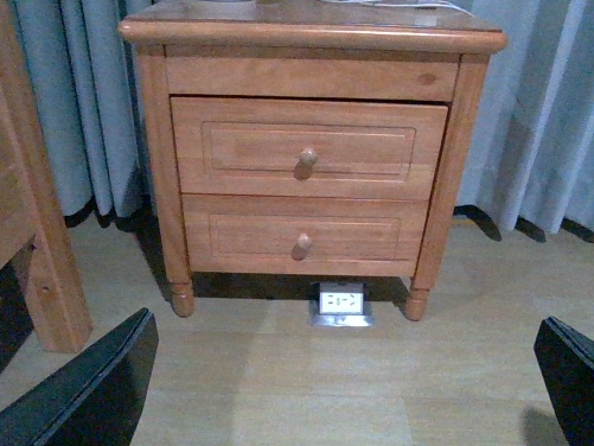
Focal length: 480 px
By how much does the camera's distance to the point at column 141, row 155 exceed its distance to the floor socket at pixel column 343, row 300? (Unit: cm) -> 20.3 centimeters
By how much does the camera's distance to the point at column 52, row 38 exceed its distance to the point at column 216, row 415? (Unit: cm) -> 23.6 centimeters
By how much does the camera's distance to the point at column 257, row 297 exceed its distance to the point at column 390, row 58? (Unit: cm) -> 31.1 centimeters
